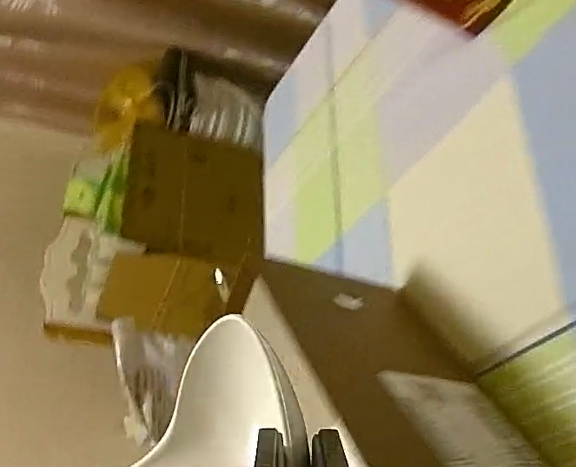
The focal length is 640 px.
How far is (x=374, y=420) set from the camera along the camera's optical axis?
26.4cm

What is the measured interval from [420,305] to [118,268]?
3.106 feet

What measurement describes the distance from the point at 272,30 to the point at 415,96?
1314mm

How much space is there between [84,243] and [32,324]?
0.34 m

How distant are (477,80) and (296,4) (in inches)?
50.95

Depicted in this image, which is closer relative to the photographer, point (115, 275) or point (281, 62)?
point (115, 275)

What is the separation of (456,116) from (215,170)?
1096 mm

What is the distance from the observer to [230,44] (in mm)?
1738

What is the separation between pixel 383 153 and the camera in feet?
1.72

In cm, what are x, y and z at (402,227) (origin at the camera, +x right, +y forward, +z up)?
(8.4, 47.4, 0.5)

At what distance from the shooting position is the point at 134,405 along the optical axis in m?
1.22

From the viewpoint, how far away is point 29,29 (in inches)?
66.82

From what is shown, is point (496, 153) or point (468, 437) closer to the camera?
point (468, 437)

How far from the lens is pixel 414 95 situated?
1.631 ft

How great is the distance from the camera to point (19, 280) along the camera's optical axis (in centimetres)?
184.2

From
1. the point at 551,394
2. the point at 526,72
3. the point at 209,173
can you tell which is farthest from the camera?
the point at 209,173

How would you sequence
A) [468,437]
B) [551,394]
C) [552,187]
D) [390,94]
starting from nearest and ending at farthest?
1. [468,437]
2. [551,394]
3. [552,187]
4. [390,94]

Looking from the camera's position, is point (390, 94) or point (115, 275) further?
point (115, 275)

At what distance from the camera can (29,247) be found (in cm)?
191.2

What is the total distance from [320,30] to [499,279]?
43.6 centimetres

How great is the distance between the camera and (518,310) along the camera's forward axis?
0.35 m

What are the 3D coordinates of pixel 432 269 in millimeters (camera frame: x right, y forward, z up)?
(97, 429, -24)

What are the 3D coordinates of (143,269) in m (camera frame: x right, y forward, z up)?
(-0.290, 1.281, -0.070)
